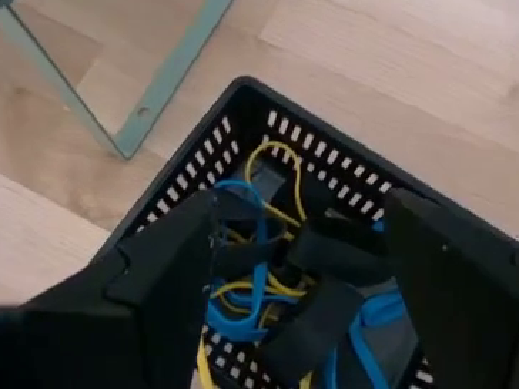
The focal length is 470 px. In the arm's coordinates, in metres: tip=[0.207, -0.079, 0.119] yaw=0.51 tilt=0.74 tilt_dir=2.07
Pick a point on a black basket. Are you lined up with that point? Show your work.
Black basket: at (237, 126)
Going straight down, the gripper lands at: (283, 263)
Gap right in the image ≈ -0.023 m
Gap up in the image ≈ 0.066 m
Image right, in the arm's axes = (cos(yaw), sin(yaw)) = (cos(0.51), sin(0.51)) = (0.873, 0.488)
Image up, in the arm's axes = (-sin(yaw), cos(yaw)) = (-0.488, 0.873)
Move = gap right × image right + gap up × image up = -0.023 × (0.873, 0.488) + 0.066 × (-0.488, 0.873) = (-0.052, 0.046) m
Goal = tip + move = (0.207, -0.079) + (-0.052, 0.046) = (0.155, -0.033) m
Distance to move = √((-0.052)² + 0.046²) = 0.069 m
Lined up (within 0.02 m)? 0.069 ≥ 0.02, so no
